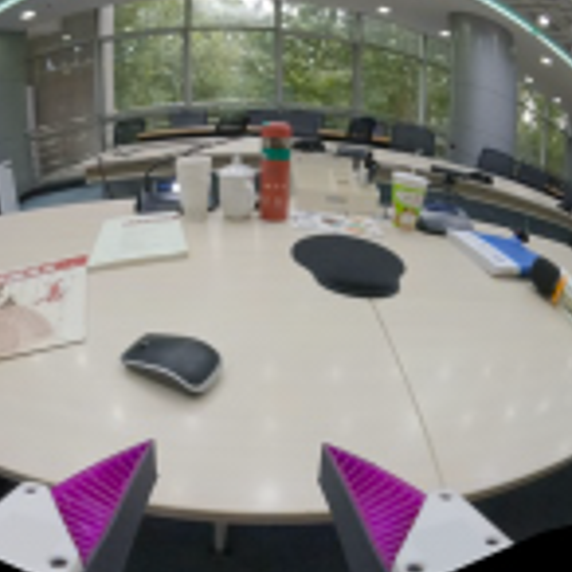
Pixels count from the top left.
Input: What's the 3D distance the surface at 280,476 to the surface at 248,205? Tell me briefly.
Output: Roughly 60.4cm.
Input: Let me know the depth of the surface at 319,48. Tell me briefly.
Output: Depth: 448.0cm.
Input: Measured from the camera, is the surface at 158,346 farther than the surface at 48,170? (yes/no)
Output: No
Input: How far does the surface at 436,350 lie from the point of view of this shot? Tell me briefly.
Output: It's about 40.8cm away.
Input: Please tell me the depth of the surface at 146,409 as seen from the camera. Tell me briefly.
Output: Close to 29.0cm.
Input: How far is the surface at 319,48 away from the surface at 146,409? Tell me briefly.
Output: Close to 579.6cm.
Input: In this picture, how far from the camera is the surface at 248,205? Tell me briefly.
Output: The depth is 74.6cm.
